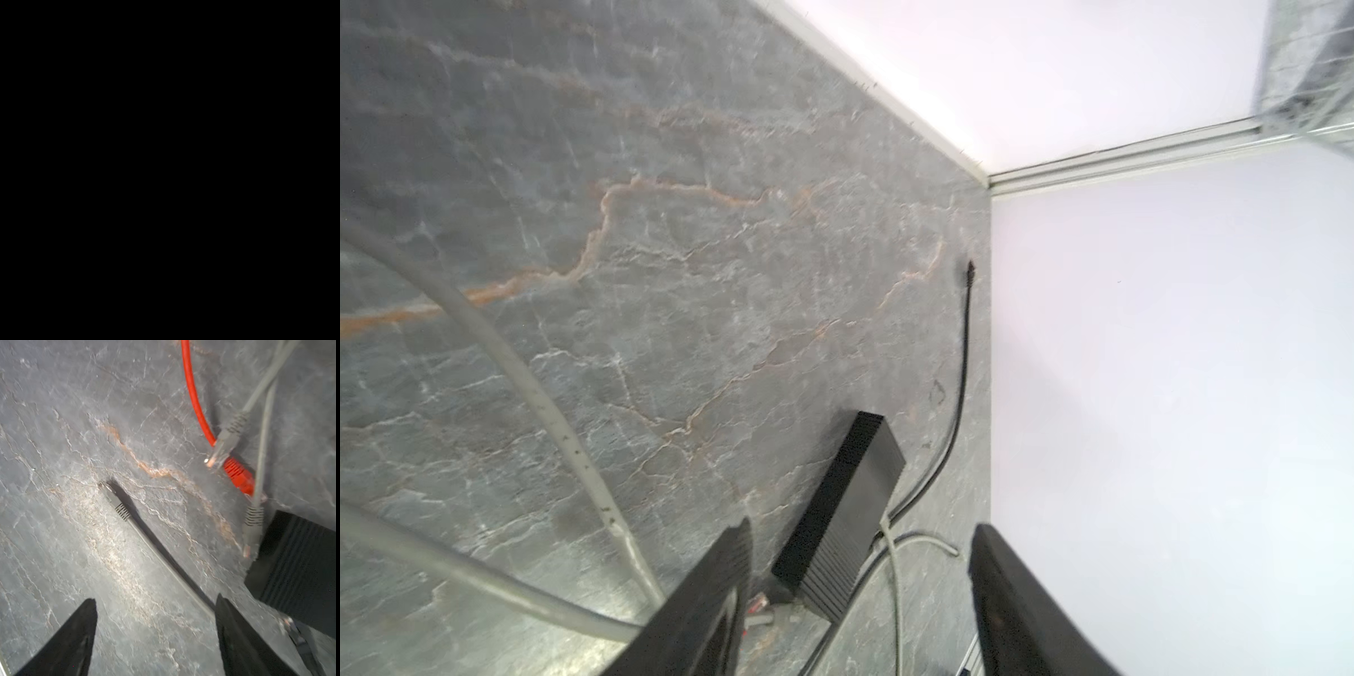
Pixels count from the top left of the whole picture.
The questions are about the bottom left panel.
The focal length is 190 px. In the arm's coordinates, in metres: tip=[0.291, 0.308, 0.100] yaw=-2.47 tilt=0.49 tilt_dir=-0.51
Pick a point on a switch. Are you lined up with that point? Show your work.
Switch: at (335, 578)
Going straight down, the gripper lands at: (171, 556)
Error right in the image: about 0.120 m
Error up in the image: about -0.002 m
Image right, in the arm's axes = (cos(yaw), sin(yaw)) = (cos(-2.47), sin(-2.47)) = (-0.783, -0.622)
Image up, in the arm's axes = (-sin(yaw), cos(yaw)) = (0.622, -0.783)
Move = error right * image right + error up * image up = 0.120 * (-0.783, -0.622) + (-0.002) * (0.622, -0.783) = (-0.095, -0.073) m
Target = tip + move = (0.291, 0.308) + (-0.095, -0.073) = (0.196, 0.235) m
Length of the move = sqrt((-0.095)^2 + (-0.073)^2) = 0.120 m
Lined up (within 0.02 m)? 0.120 >= 0.02, so no
